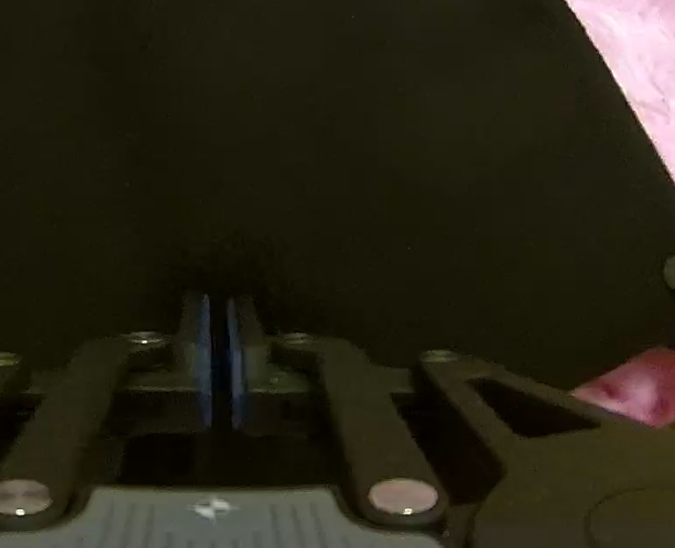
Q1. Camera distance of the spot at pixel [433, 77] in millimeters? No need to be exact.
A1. Approx. 245 mm.

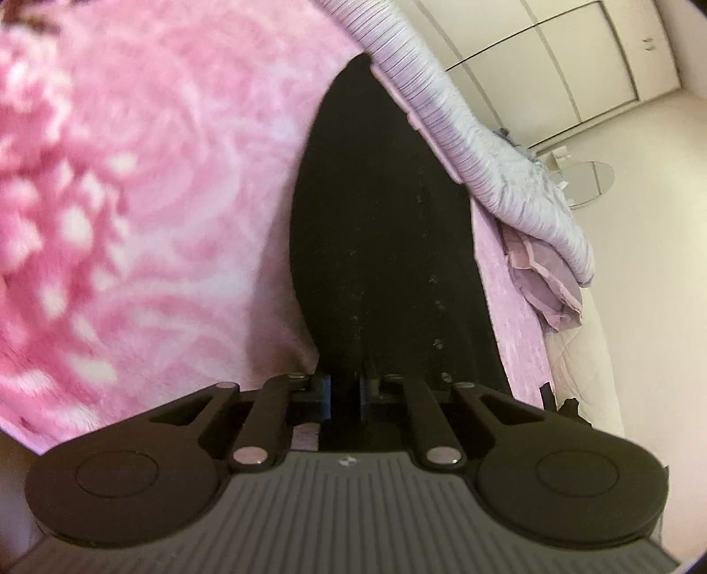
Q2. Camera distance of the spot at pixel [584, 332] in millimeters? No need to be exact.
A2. Approx. 1062 mm.

